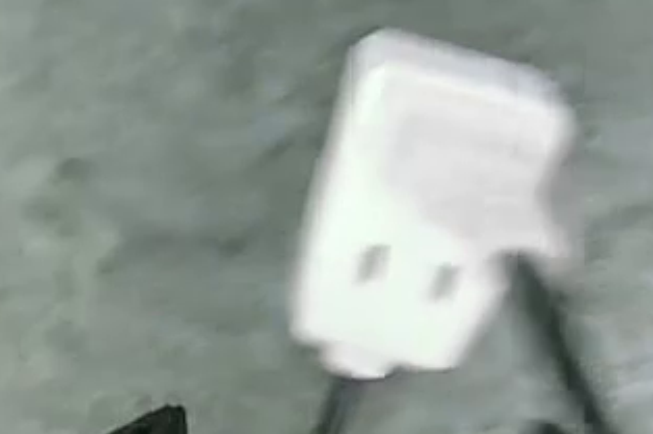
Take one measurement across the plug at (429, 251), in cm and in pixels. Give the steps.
Physical size ≈ 5.2 cm
Opposite edges: (397, 367), (485, 55)
Apparent size = √((485 - 397)² + (367 - 55)²) = 324 px
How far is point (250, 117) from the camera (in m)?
0.155
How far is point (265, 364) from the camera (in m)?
0.179
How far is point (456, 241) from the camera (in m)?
0.143
